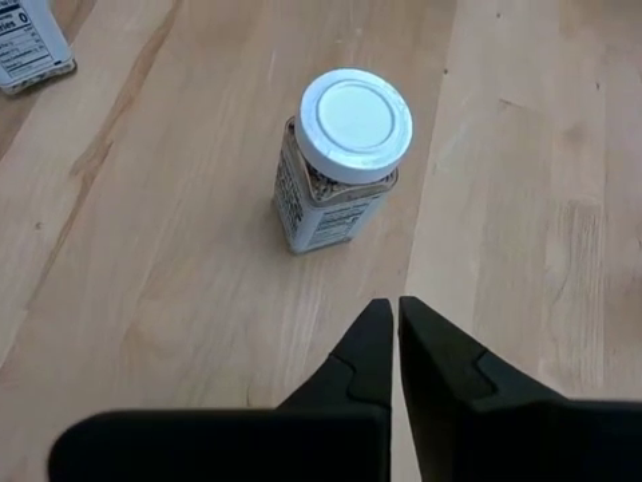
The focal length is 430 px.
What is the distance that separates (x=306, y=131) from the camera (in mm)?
159

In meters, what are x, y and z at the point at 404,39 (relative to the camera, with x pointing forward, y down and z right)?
(0.322, -0.151, 0.063)

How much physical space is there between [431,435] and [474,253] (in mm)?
222

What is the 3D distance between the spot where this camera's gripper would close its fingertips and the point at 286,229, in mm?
143

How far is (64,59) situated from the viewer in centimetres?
25.2

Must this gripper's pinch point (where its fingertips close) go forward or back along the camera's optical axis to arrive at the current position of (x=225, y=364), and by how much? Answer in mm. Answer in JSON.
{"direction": "forward", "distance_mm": 121}

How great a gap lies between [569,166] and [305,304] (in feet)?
0.740

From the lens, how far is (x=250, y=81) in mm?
286

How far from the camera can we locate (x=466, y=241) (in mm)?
278

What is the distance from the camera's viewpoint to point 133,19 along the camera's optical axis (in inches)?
11.17

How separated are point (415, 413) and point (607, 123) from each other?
355mm

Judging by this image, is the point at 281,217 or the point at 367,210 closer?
the point at 367,210

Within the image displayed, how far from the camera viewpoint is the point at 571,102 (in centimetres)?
33.4

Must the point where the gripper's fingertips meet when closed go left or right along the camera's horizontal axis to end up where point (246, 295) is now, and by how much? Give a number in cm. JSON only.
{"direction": "left", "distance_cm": 5.8}

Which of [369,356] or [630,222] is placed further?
[630,222]

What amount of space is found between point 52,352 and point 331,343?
138mm

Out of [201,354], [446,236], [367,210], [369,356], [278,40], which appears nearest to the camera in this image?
[369,356]

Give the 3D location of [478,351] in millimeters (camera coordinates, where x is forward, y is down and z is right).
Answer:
(74, 19, 27)

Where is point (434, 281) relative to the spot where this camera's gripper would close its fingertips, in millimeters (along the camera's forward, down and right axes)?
(157, 6, 53)

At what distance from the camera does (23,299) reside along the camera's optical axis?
0.222 metres

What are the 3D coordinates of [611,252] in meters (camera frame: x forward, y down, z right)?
(0.296, 0.008, 0.209)

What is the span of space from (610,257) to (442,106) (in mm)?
162

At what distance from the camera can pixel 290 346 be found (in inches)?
9.35

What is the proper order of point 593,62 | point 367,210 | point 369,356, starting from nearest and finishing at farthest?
point 369,356 < point 367,210 < point 593,62

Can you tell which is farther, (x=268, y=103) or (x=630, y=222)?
(x=630, y=222)

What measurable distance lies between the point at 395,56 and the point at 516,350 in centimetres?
22.0

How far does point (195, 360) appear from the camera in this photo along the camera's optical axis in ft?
0.744
